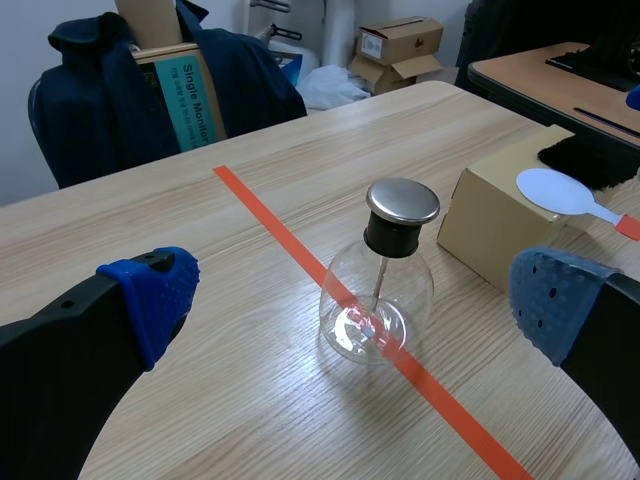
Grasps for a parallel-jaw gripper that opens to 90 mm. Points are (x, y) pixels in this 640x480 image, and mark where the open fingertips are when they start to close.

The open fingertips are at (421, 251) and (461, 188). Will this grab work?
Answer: No

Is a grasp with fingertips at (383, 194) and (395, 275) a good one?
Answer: Yes

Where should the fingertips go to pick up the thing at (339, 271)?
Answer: [[330, 231], [458, 255]]

